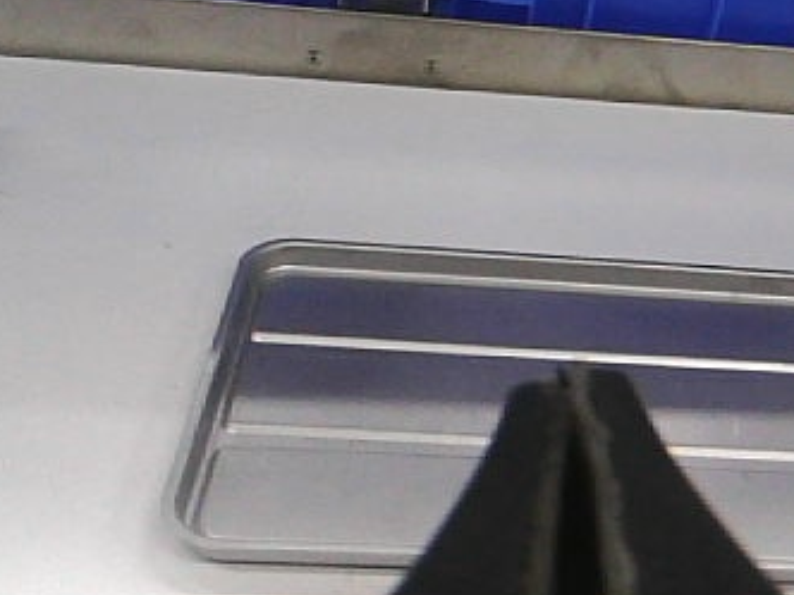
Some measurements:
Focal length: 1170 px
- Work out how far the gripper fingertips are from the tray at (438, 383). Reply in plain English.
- The Euclidean distance from the gripper fingertips to the tray at (438, 383) is 11 in.
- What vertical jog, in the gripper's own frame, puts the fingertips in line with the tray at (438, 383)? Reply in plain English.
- The up/down move of the end effector in its own frame that lines it up with the tray at (438, 383) is 5 in down.
